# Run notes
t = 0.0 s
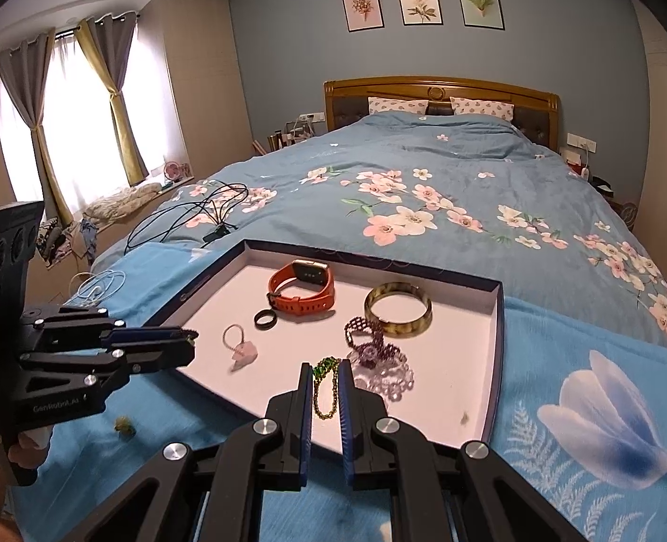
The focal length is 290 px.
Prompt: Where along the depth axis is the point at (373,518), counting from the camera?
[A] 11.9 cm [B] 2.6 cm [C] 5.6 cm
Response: A

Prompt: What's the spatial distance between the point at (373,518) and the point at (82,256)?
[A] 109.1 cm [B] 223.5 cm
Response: B

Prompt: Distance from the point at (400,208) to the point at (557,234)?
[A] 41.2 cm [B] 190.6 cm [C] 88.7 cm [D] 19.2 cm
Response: A

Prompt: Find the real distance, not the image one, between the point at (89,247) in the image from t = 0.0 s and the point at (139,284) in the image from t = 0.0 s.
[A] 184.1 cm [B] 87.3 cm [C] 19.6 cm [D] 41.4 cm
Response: A

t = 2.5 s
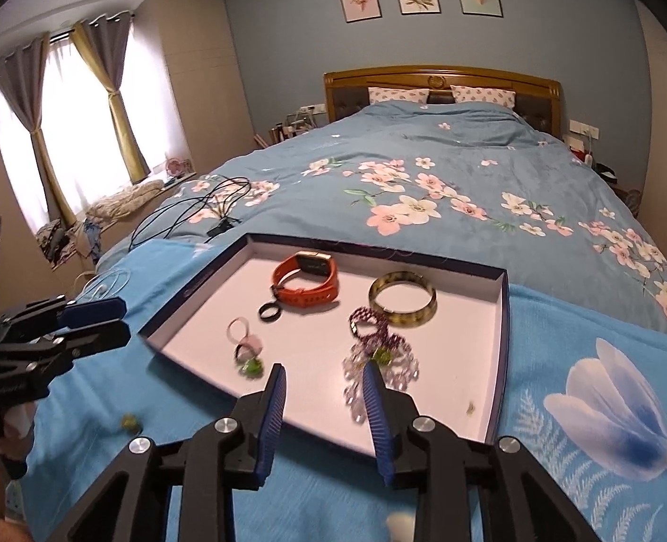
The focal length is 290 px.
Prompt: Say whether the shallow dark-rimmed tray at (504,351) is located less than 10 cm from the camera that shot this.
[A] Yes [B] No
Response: B

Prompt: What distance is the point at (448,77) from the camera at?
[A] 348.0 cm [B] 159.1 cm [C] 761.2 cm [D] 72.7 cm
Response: B

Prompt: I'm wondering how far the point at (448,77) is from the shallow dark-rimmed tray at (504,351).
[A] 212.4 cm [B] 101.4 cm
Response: A

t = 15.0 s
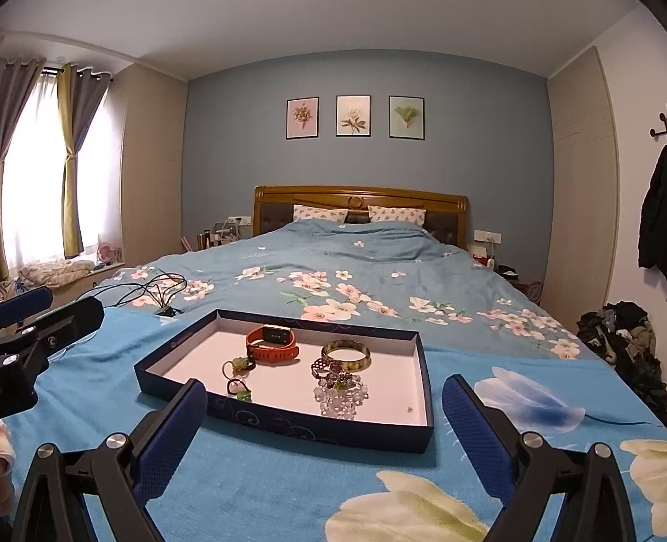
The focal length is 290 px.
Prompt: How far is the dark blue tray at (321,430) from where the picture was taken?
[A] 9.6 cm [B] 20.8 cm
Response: B

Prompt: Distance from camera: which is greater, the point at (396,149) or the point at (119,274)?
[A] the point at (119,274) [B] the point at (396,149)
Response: B

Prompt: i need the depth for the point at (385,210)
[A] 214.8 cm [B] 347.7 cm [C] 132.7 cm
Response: A

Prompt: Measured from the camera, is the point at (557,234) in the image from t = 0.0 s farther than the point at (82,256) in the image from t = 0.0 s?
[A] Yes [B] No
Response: B

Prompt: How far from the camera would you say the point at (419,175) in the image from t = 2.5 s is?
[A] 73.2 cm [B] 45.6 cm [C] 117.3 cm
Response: A

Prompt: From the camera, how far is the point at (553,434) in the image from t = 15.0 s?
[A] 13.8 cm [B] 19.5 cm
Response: B

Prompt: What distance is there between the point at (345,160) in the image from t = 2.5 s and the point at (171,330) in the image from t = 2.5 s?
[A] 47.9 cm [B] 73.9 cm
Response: B

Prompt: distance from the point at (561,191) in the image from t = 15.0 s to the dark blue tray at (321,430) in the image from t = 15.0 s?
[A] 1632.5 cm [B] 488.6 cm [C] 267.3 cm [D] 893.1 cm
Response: C

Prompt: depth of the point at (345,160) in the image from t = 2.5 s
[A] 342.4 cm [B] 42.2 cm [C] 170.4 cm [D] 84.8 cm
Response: D

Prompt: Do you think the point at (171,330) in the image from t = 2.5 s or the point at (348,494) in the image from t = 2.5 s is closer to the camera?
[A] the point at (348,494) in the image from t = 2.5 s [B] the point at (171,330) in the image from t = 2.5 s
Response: A

